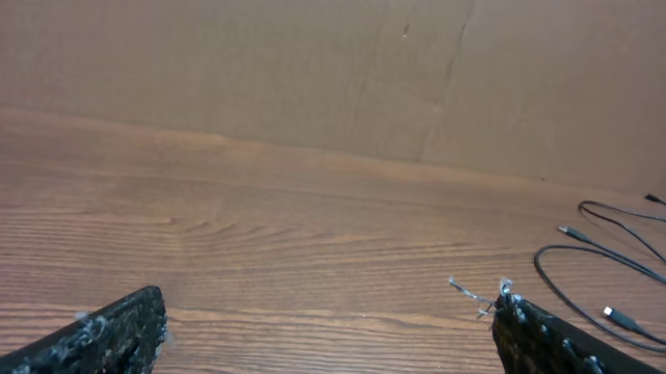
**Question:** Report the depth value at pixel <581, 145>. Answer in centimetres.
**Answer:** ~71.5 centimetres.

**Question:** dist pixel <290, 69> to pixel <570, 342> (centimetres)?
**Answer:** ~55.8 centimetres.

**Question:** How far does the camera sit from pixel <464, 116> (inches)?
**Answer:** ~25.5 inches.

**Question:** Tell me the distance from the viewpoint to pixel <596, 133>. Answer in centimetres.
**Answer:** ~70.4 centimetres.

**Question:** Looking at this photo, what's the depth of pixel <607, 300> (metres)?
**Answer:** ~0.409 metres.

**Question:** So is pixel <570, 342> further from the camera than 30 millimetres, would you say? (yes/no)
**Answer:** Yes.

